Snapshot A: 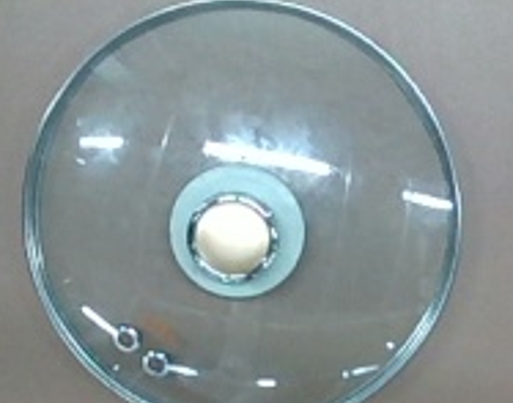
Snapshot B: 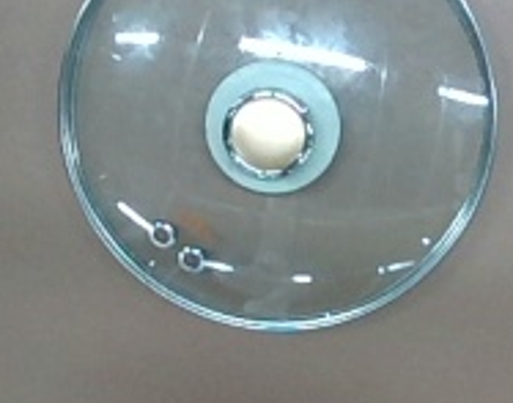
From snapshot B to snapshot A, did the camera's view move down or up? Up
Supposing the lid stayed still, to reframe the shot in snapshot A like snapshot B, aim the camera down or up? Down
